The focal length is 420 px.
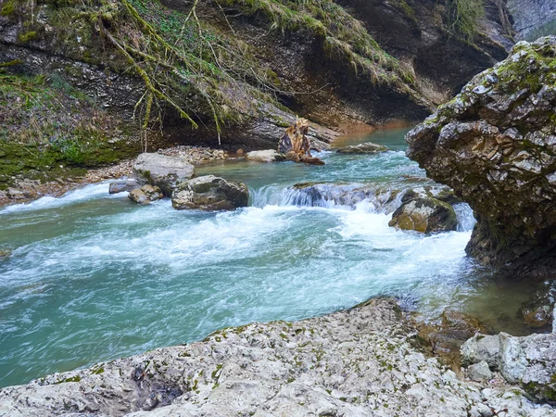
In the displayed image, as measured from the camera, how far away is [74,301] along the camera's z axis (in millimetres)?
4703

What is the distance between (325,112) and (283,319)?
48.6 ft

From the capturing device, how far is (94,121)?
11570mm

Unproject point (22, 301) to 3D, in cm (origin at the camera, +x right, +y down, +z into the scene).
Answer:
(-293, 107, 477)

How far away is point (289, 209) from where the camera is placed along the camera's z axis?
8.48 meters

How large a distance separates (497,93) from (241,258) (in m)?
3.75

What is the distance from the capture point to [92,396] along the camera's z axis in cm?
221

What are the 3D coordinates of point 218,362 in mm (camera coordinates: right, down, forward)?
(-356, 919, 2477)

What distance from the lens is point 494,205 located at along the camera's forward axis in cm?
382

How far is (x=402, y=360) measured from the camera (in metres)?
2.66

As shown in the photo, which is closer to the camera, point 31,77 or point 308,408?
point 308,408

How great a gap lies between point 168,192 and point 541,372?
27.4 feet

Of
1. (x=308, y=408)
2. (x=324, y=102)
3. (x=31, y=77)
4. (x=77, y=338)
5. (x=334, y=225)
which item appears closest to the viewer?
(x=308, y=408)

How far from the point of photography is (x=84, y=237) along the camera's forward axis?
700 centimetres

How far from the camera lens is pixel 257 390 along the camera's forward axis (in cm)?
213

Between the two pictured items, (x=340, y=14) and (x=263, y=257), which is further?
(x=340, y=14)

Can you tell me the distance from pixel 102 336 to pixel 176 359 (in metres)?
1.76

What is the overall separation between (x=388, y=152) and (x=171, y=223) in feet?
24.7

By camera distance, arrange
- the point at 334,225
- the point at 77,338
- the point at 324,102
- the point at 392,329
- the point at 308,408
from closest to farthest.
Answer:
the point at 308,408, the point at 392,329, the point at 77,338, the point at 334,225, the point at 324,102

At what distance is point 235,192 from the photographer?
8641 millimetres

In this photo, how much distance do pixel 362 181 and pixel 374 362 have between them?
6.79 m

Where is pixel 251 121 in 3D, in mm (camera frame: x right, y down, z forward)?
(-838, -2751, 13195)
